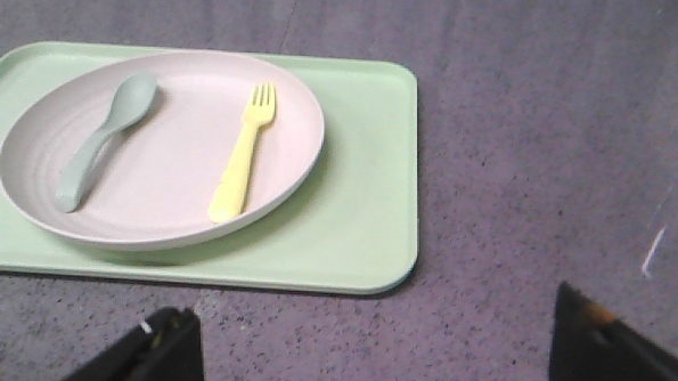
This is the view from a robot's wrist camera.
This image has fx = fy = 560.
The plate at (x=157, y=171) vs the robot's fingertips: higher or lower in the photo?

Higher.

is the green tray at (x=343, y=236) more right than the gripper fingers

No.

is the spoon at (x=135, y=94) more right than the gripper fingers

No.

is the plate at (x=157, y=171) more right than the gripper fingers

No.

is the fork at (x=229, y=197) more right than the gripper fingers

No.

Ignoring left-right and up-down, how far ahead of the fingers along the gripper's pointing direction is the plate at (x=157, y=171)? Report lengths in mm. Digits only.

297

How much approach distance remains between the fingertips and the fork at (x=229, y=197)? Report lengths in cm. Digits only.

26

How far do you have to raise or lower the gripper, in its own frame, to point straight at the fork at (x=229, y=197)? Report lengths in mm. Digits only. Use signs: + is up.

-71

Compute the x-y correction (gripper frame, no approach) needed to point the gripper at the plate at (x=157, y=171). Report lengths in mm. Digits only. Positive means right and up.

-156, -63

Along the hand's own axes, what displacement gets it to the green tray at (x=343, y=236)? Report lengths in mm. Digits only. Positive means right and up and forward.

-17, -90, 241

